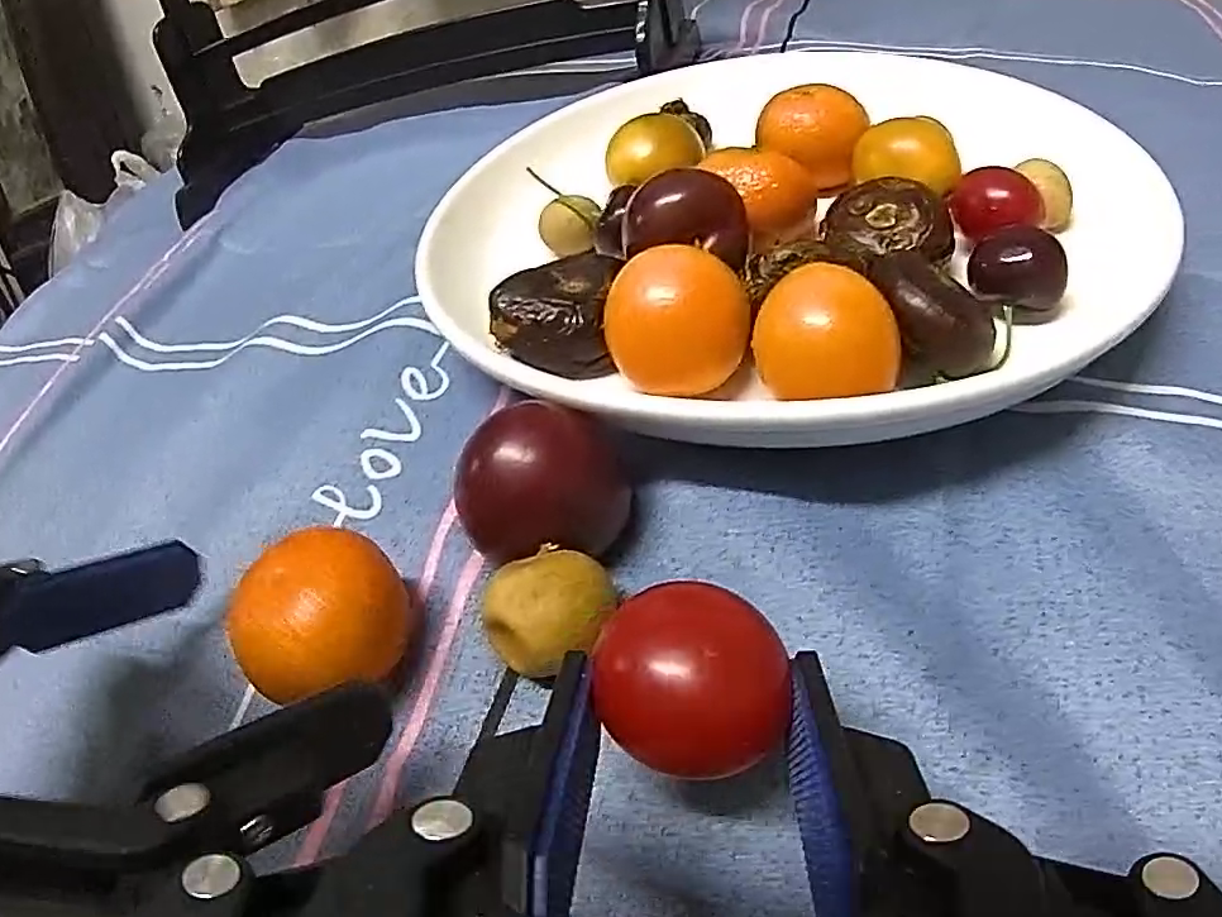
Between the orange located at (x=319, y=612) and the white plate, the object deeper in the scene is the white plate.
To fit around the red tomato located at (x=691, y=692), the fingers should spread 29 mm.
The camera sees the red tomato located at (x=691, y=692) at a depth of 106 mm.
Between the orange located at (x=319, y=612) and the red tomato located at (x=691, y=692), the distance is 87 mm.
